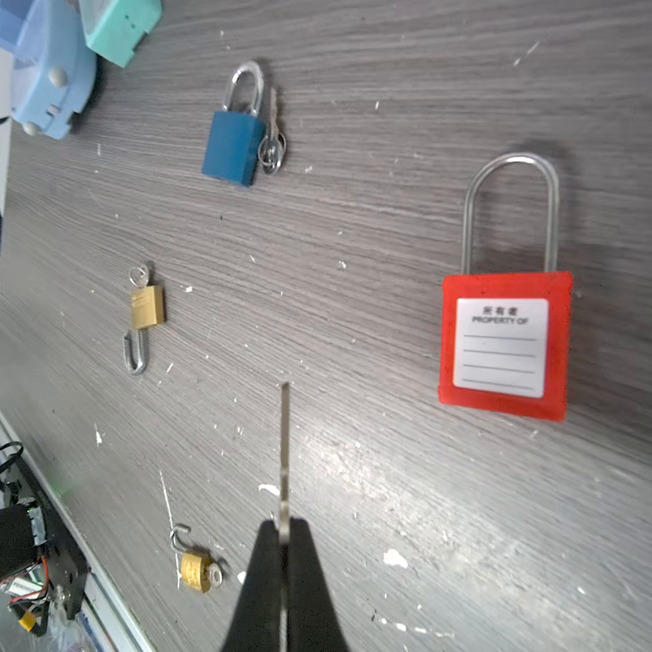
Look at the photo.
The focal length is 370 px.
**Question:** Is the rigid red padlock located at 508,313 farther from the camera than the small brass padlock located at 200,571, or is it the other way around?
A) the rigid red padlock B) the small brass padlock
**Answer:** B)

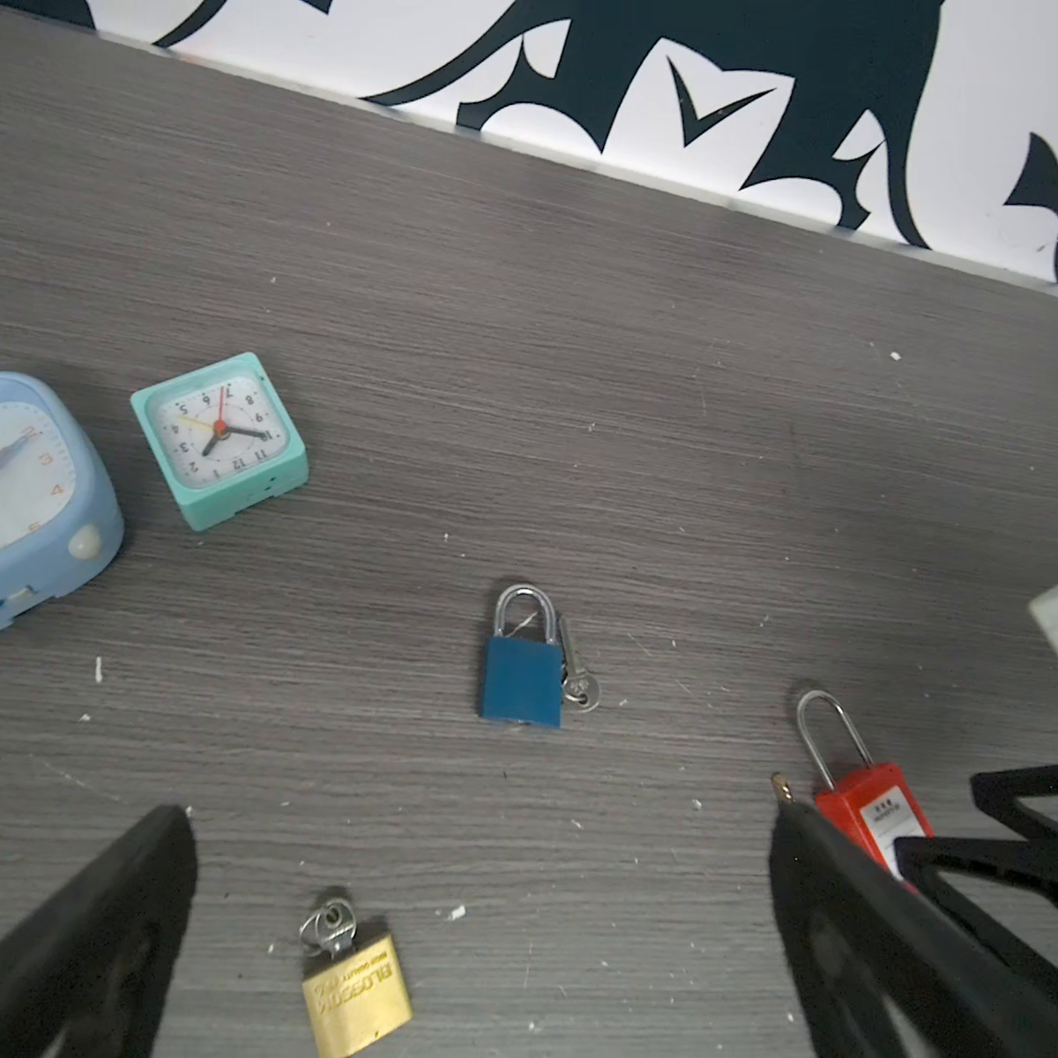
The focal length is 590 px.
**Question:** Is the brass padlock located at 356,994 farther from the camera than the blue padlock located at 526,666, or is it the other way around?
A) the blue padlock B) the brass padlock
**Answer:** A)

